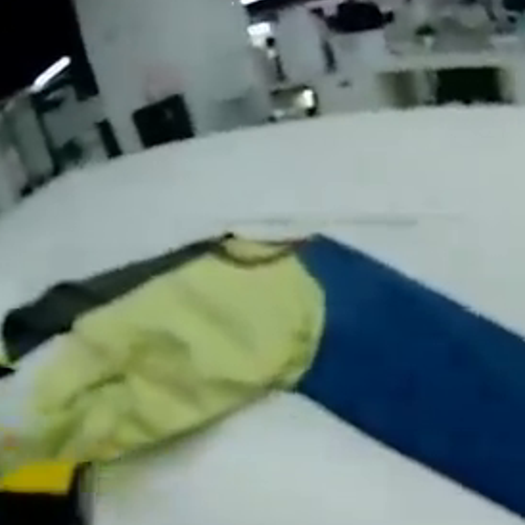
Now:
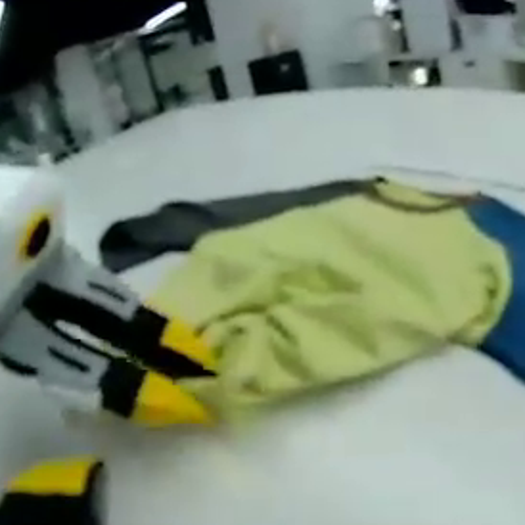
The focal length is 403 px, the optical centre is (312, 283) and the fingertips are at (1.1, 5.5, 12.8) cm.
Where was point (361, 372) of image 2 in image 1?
[192, 425]
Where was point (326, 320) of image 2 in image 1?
[163, 383]
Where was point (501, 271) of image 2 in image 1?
[315, 314]
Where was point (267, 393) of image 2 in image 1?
[120, 451]
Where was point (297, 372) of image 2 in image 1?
[143, 430]
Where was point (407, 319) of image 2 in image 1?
[225, 373]
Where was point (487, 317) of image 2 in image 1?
[300, 360]
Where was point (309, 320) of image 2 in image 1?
[150, 384]
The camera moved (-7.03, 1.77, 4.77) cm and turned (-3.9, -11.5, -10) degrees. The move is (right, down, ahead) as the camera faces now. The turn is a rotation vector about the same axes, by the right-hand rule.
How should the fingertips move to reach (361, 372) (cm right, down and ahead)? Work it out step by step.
In image 1: (192, 425)
Lens distortion: too large to triangulate
Depth by eye ≈ 22.7 cm
Right of the camera = (x − centre x) × depth / focal length = (361 − 312) × 22.7 / 403 = 2.8 cm
Down from the camera = (y − centre y) × depth / focal length = (372 − 283) × 22.7 / 403 = 5.0 cm
Offset = (right, down, depth) − fingertips = (2.8, 5.0, 22.7) − (1.1, 5.5, 12.8) = (1.7, -0.5, 9.9) cm
Between the fingers? no
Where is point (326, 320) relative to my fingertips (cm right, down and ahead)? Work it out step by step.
In image 1: (163, 383)
Lens distortion: too large to triangulate
Depth by eye ≈ 24.3 cm
Right of the camera = (x − centre x) × depth / focal length = (326 − 312) × 24.3 / 403 = 0.8 cm
Down from the camera = (y − centre y) × depth / focal length = (320 − 283) × 24.3 / 403 = 2.2 cm
Offset = (right, down, depth) − fingertips = (0.8, 2.2, 24.3) − (1.1, 5.5, 12.8) = (-0.3, -3.3, 11.5) cm
Between the fingers? no
